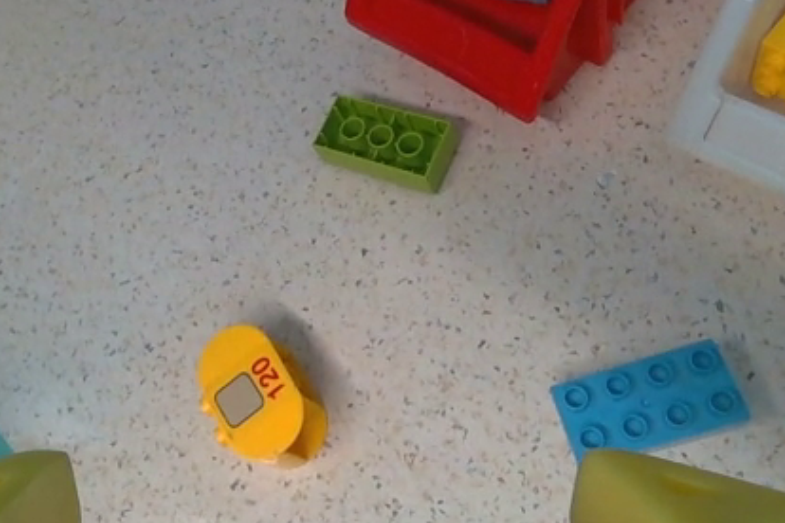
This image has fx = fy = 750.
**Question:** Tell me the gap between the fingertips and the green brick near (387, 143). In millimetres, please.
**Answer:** 278

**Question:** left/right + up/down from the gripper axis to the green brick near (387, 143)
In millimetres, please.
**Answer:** right by 34 and down by 57

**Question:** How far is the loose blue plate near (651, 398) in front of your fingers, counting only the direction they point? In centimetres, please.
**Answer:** 15.1

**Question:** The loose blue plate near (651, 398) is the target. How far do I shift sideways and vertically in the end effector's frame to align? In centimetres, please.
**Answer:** right by 12.6 and down by 11.4

